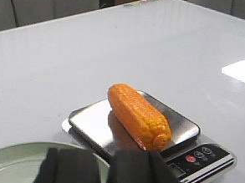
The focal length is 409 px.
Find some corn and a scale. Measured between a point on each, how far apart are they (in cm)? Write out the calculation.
Corn: pixel (139, 116), depth ~ 49.5 cm
Scale: pixel (91, 124), depth ~ 54.5 cm
Gap across the image ~ 6.1 cm
Depth gap = 54.5 - 49.5 = 5.0 cm
Distance = sqrt(gap across the image**2 + depth gap**2) = sqrt(6.1**2 + 5.0**2) = 7.9 cm
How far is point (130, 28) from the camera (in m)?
0.973
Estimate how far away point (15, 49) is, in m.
0.857
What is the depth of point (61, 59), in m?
0.817
